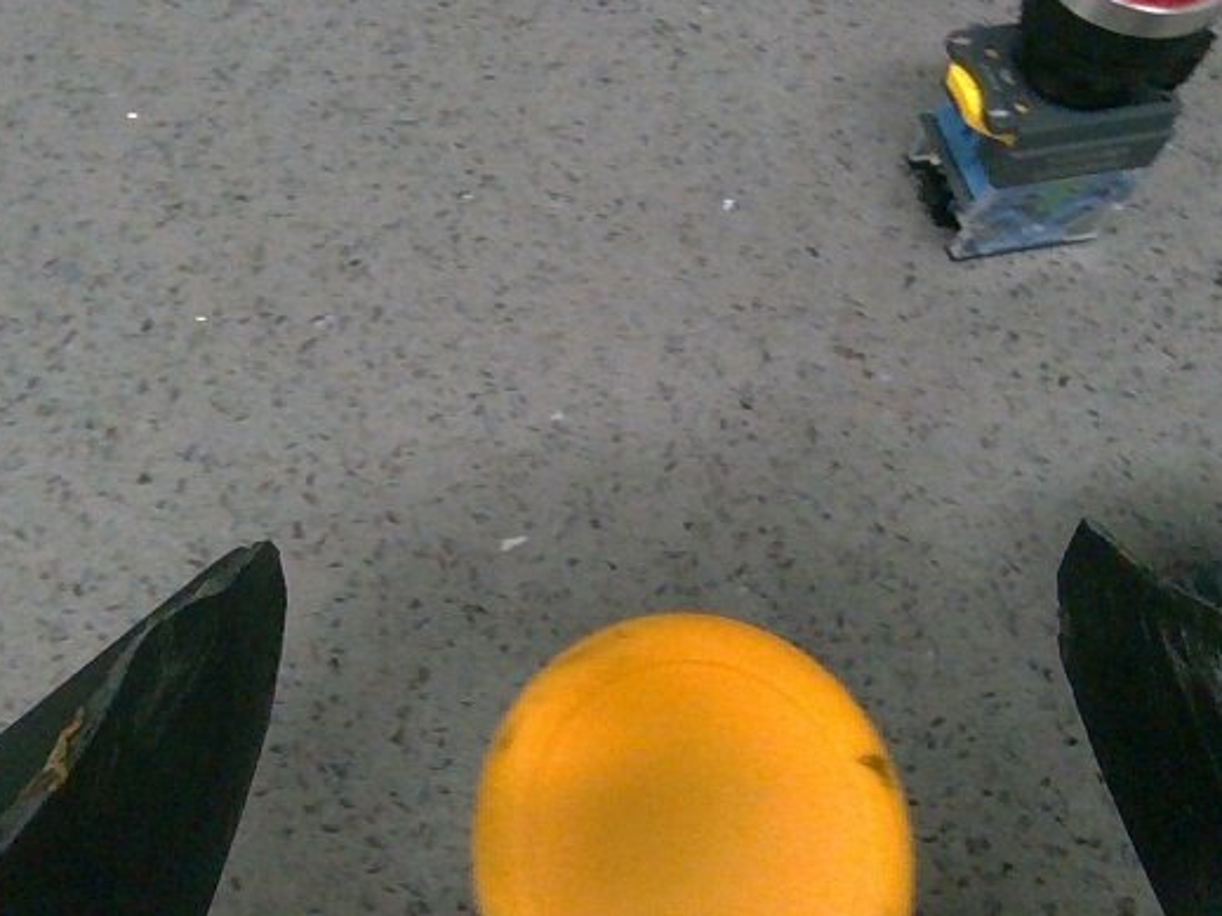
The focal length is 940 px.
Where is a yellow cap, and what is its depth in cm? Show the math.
Pixel: (681, 771)
Edges: (486, 766), (891, 766)
Size in the image = 891 - 486 = 405 px
True size: about 3.6 cm
Depth = focal length * true size / size in the image = 940 * 3.6 / 405 = 8.4 cm
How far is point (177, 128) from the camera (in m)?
0.216
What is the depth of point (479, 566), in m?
0.166
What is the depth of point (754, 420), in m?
0.179
